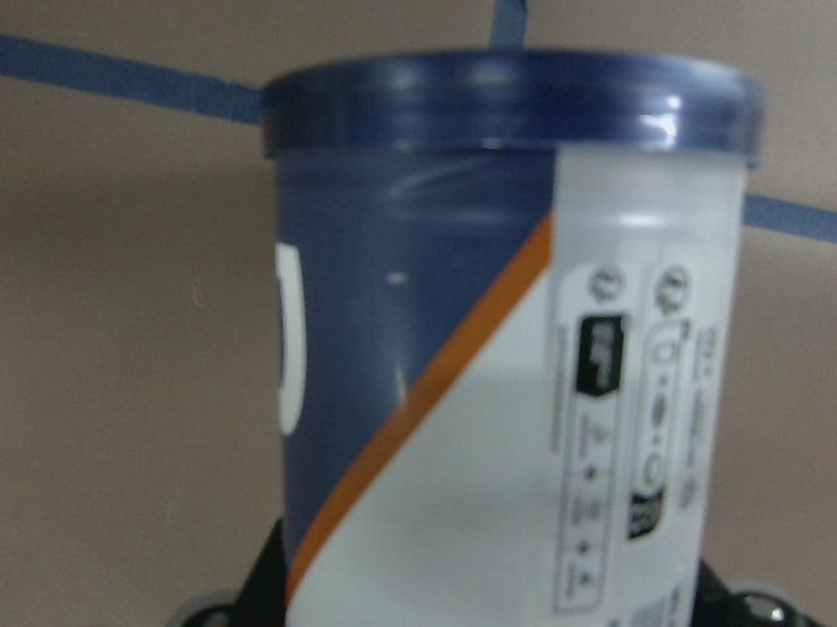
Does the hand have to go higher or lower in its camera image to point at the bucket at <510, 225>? up
